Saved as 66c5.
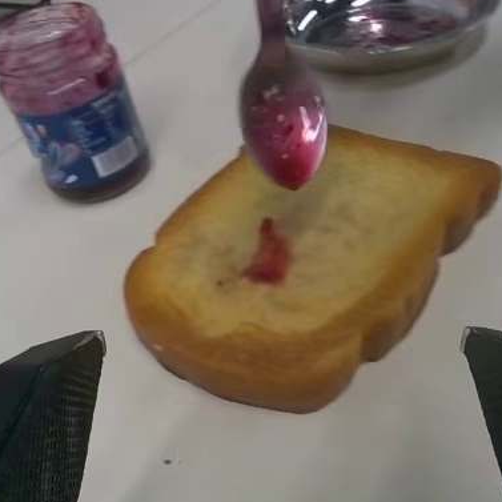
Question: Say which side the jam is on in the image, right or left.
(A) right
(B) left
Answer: B

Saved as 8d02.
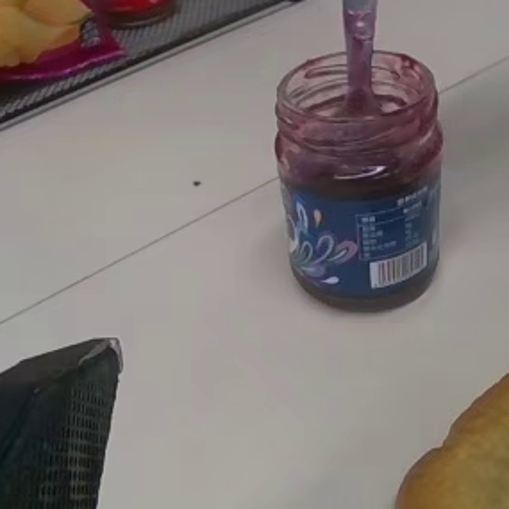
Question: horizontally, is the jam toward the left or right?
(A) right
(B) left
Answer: A

